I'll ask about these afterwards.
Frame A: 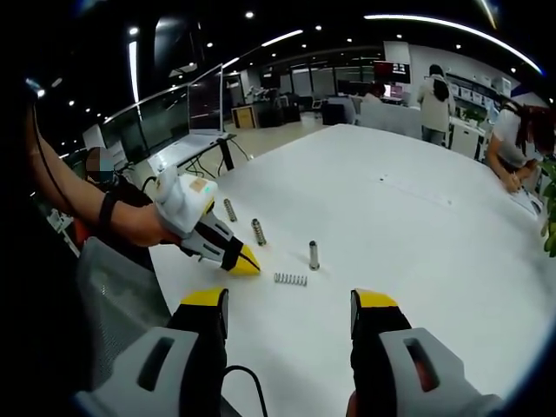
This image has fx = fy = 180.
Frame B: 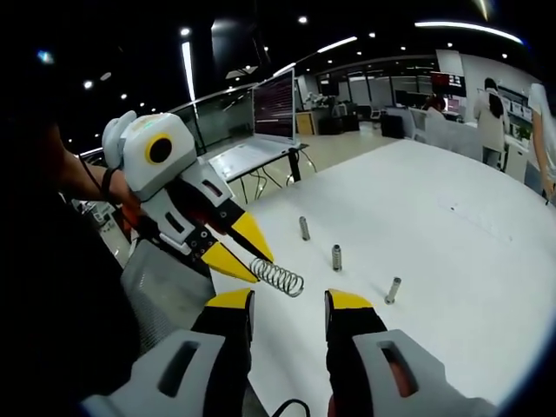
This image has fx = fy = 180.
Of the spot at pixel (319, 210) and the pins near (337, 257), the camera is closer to the pins near (337, 257).
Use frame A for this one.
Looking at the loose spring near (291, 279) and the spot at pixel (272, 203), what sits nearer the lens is the loose spring near (291, 279).
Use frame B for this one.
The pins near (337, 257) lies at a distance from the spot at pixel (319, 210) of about 210 millimeters.
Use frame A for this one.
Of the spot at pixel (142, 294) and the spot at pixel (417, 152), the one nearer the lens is the spot at pixel (142, 294).
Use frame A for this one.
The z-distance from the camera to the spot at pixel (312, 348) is 185 millimeters.
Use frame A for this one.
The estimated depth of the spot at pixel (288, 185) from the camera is 510 millimeters.
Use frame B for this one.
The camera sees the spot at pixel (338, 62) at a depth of 4077 millimeters.
